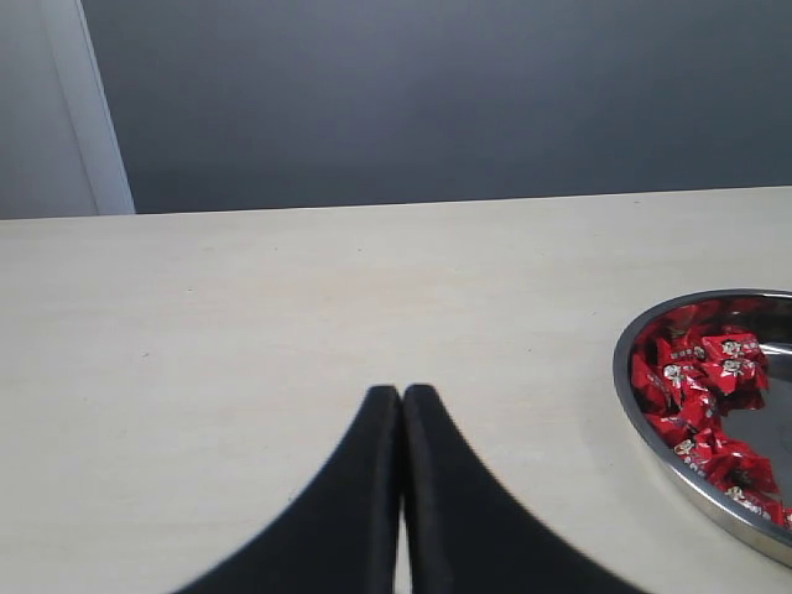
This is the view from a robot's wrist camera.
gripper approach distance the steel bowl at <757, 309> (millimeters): 315
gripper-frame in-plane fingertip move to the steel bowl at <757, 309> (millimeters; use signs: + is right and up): 268, -116
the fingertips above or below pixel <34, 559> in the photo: above
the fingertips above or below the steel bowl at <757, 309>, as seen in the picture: below
